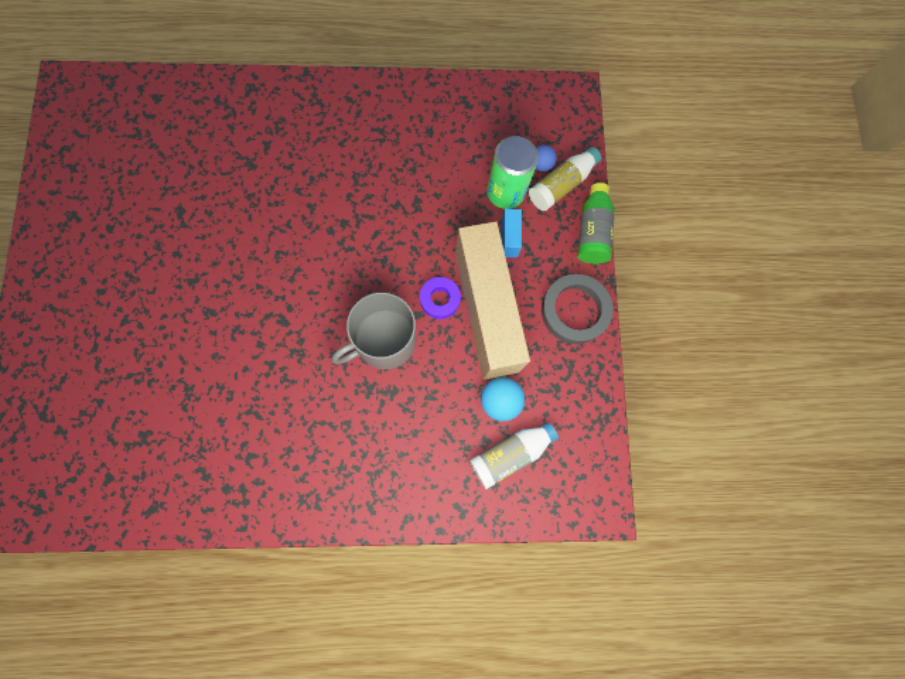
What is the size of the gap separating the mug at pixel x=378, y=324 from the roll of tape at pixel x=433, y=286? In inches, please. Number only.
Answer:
1.1
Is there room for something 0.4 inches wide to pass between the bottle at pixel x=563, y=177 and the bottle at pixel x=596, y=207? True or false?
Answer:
true
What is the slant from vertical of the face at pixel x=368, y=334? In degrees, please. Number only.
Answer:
90
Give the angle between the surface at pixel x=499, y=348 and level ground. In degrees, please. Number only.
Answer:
0
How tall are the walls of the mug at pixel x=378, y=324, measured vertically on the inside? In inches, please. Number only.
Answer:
3.5
